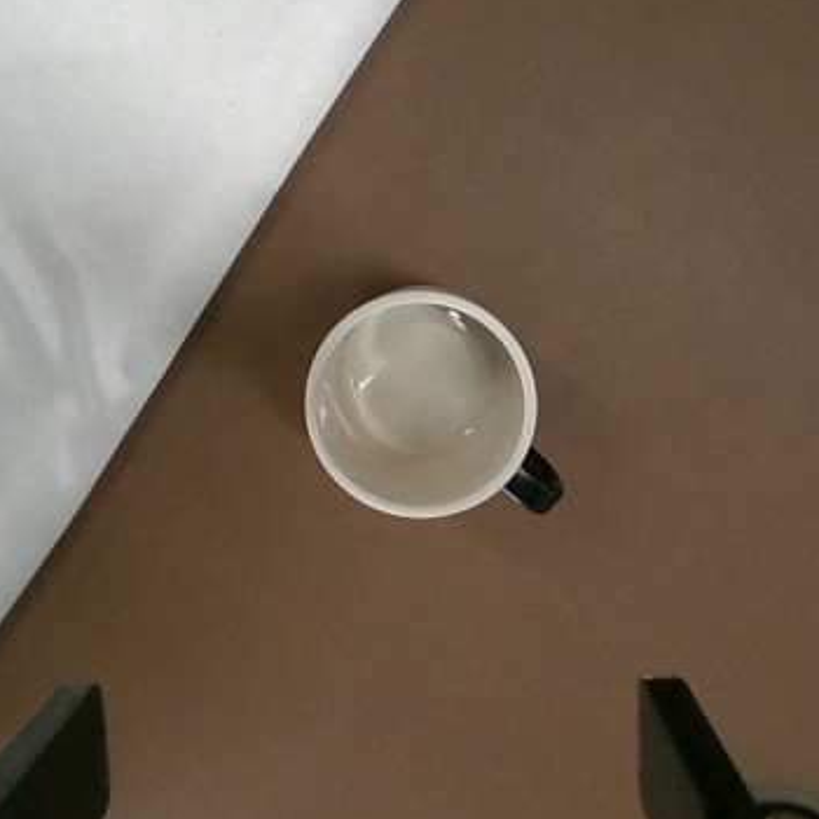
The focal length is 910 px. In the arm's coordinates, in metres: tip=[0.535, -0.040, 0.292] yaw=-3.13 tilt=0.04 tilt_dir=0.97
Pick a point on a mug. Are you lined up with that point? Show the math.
Mug: pixel (420, 396)
Spot straight below the gripper: (420, 395)
Offset right in the image ≈ 0.000 m
Offset up in the image ≈ -0.001 m
Image right, in the arm's axes = (cos(yaw), sin(yaw)) = (cos(-3.13), sin(-3.13)) = (-1.000, -0.012)
Image up, in the arm's axes = (-sin(yaw), cos(yaw)) = (0.012, -1.000)
Move = offset right * image right + offset up * image up = 0.000 * (-1.000, -0.012) + (-0.001) * (0.012, -1.000) = (0.000, 0.001) m
New position = tip + move = (0.535, -0.040) + (0.000, 0.001) = (0.535, -0.039) m
Length of the move = sqrt(0.000^2 + 0.001^2) = 0.001 m
Lined up (within 0.02 m)? 0.001 < 0.02, so yes
